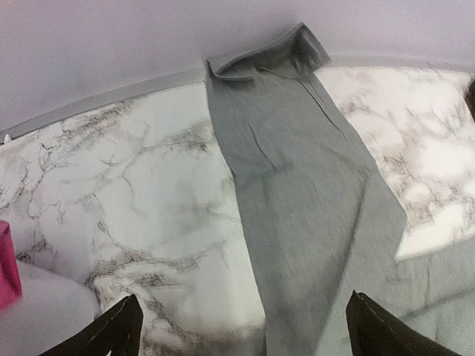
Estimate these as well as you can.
Prompt: Is the grey cloth near (323, 220) leftward or rightward of the gripper? Return JSON.
Response: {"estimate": "right"}

Prompt: Tell me how much farther the gripper must advance to line up with the grey cloth near (323, 220). I need it in inches. Return JSON.
Response: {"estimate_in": 5.4}

